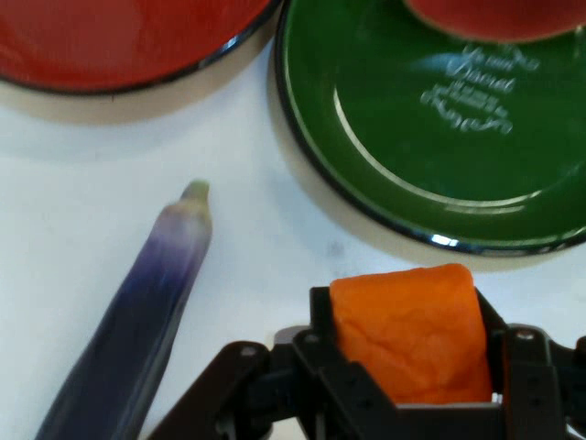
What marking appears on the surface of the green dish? Pale decorative lettering
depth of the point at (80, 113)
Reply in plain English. I'd say 332 millimeters.
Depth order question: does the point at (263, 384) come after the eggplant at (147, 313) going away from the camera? nope
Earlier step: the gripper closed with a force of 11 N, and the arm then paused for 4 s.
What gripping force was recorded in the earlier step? The recorded gripping force was 11 N.
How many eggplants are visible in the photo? There is one eggplant visible.
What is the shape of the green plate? Round, partly out of view
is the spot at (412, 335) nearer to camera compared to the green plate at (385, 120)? yep
